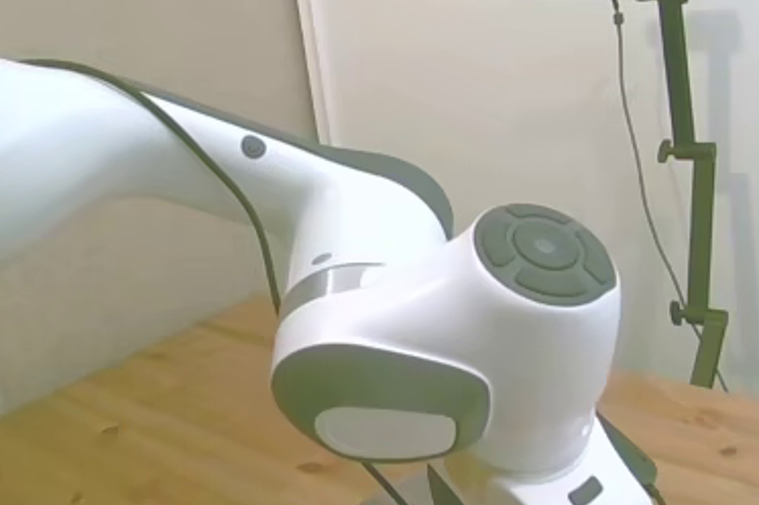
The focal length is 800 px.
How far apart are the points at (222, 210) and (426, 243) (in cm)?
12.2
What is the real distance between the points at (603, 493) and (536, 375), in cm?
11.2
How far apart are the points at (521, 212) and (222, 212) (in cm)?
17.9
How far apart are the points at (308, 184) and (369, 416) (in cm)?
14.2
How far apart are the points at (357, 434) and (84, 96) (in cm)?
21.2
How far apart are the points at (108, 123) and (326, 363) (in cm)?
15.7
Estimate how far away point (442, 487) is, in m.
0.590
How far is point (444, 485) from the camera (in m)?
0.585
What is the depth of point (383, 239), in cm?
42.8
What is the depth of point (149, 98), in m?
0.422
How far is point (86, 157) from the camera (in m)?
0.371
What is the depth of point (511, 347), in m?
0.372
